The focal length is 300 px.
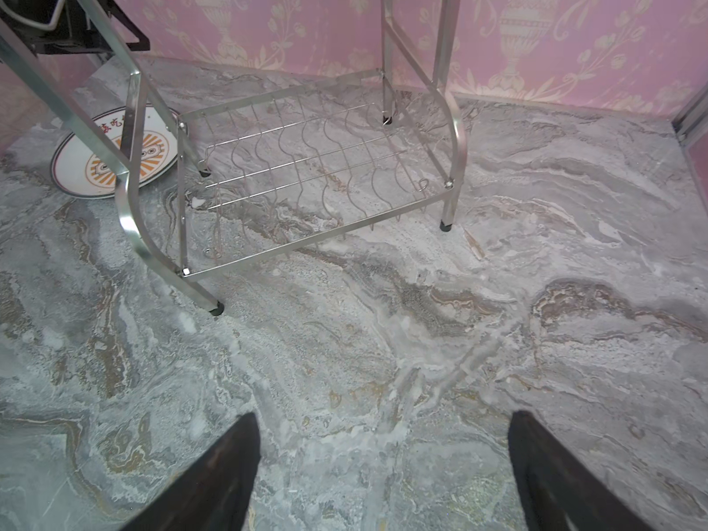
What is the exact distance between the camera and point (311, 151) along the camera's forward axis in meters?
0.50

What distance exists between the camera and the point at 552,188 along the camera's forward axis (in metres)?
0.42

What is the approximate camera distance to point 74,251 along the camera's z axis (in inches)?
17.45

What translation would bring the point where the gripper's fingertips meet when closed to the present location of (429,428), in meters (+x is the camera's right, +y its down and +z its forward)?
(0.068, 0.105, 0.202)

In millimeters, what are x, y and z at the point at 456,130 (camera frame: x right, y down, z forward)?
(106, -128, 293)

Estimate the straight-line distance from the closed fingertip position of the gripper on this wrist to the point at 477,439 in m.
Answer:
0.25

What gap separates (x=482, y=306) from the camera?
350mm

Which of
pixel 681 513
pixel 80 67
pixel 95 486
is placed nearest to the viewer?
pixel 681 513

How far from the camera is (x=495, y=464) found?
277 millimetres

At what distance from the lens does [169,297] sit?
0.40 m

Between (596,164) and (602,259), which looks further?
(596,164)

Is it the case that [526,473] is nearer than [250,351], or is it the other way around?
[526,473]

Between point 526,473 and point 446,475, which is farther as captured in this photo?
point 446,475

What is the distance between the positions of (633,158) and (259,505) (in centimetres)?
66.7

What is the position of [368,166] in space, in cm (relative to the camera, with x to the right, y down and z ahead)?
(2.5, -14.9, 47.5)

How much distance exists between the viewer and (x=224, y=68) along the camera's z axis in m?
0.64

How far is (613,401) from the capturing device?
0.950 feet

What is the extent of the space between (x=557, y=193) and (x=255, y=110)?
53.2 cm

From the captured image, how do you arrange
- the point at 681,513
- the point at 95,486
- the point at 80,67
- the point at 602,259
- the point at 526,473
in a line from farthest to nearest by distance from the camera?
1. the point at 80,67
2. the point at 602,259
3. the point at 95,486
4. the point at 681,513
5. the point at 526,473

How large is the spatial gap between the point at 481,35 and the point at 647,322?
0.47m

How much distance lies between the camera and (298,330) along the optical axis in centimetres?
35.9

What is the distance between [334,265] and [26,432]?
35.0 cm

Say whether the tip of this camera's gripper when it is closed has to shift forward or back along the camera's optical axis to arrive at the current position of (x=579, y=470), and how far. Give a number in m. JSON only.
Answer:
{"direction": "back", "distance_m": 0.028}

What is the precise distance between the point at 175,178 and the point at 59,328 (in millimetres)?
234

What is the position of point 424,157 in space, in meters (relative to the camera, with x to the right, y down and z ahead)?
(0.117, -0.164, 0.473)

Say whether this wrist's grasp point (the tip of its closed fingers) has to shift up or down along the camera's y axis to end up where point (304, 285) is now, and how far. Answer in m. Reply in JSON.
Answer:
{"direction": "up", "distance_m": 0.026}

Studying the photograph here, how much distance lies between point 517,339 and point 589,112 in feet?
1.45
